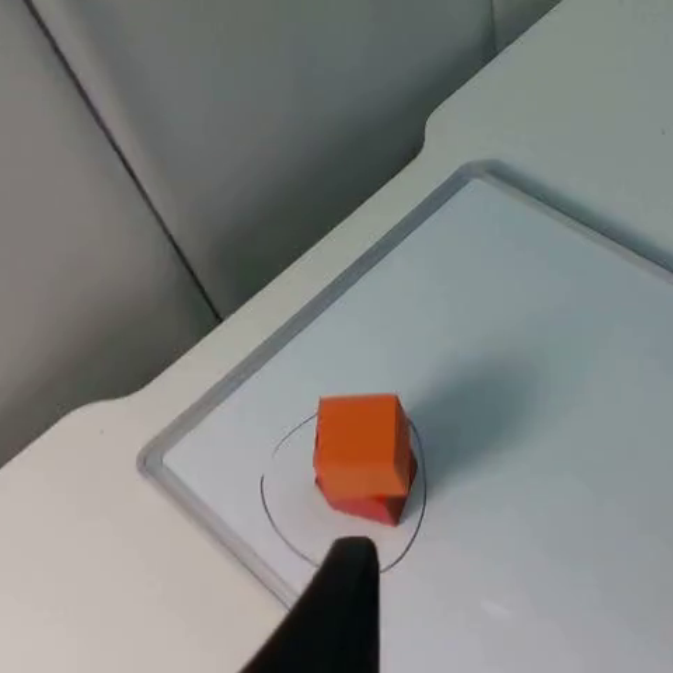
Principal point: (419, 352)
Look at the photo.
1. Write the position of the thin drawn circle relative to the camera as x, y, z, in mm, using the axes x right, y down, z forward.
2, 74, 615
